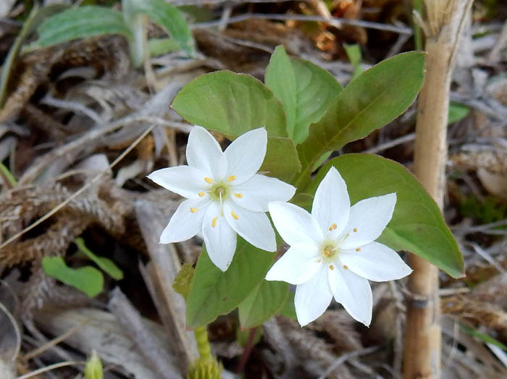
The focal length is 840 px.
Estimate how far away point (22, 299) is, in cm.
12.8
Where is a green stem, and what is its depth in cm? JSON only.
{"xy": [203, 343], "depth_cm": 11.2}
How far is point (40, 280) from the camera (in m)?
0.125
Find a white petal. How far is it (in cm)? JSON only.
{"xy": [375, 262], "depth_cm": 9.8}
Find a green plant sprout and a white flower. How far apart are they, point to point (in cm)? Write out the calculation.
Green plant sprout: at (298, 163), depth ≈ 9.7 cm
White flower: at (335, 249), depth ≈ 10.0 cm
Gap across the image ≈ 1.1 cm
Depth gap = 10.0 − 9.7 = 0.3 cm
Total distance = √(gap across the image² + depth gap²) = √(1.1² + 0.3²) = 1.1 cm
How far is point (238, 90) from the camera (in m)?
0.098
